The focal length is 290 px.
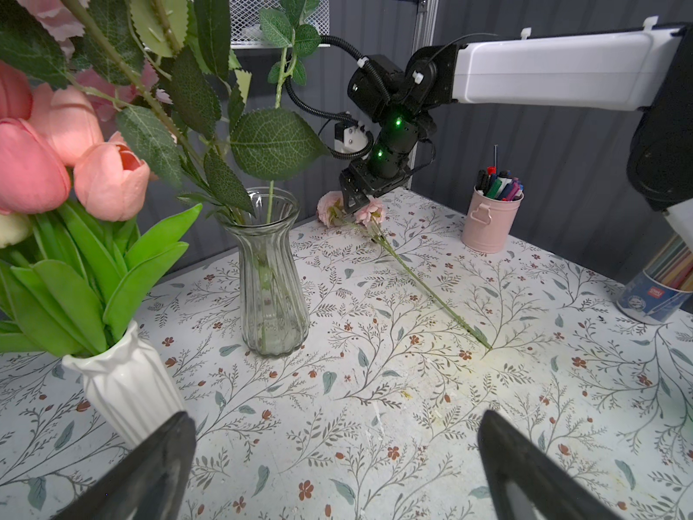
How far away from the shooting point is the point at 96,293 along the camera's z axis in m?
0.198

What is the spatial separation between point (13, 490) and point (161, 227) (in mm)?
339

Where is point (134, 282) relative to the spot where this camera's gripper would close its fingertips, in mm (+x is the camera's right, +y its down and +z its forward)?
(-145, -35, 102)

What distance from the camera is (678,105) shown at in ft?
0.794

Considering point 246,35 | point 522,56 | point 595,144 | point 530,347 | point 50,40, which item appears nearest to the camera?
point 50,40

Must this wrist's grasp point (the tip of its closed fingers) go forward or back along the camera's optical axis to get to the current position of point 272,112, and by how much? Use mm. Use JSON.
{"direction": "forward", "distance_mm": 84}

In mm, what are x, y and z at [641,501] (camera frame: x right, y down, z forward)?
(307, 236, 317)

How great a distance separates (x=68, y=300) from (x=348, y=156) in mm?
399

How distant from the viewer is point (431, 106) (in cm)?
37.3

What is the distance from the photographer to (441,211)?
0.787 metres

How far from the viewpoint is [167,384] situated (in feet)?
0.900

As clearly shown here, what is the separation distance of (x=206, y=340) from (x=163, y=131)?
13.51 inches

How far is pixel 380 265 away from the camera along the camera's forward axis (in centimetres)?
60.3

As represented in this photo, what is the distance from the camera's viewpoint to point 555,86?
0.974ft

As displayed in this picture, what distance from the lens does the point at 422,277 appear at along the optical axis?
57.6 cm

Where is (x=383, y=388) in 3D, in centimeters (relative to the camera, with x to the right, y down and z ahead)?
(5.0, 16.4, 39.8)

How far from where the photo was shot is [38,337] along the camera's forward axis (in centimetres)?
18.4

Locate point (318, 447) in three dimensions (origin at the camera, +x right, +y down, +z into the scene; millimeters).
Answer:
(-34, 204, 338)

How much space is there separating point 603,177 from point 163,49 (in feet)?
2.490

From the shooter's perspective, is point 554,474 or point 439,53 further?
point 439,53

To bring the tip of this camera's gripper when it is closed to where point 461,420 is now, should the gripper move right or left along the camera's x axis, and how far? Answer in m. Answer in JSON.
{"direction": "right", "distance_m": 0.148}

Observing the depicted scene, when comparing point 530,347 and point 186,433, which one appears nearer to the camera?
point 186,433

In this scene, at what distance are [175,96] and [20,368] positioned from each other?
480 mm

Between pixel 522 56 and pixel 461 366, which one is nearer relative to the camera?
pixel 522 56

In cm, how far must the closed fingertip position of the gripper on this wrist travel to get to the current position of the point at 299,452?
29.0

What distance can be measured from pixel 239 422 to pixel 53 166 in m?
0.314

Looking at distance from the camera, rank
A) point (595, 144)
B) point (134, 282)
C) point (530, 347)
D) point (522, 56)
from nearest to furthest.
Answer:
point (134, 282)
point (522, 56)
point (530, 347)
point (595, 144)
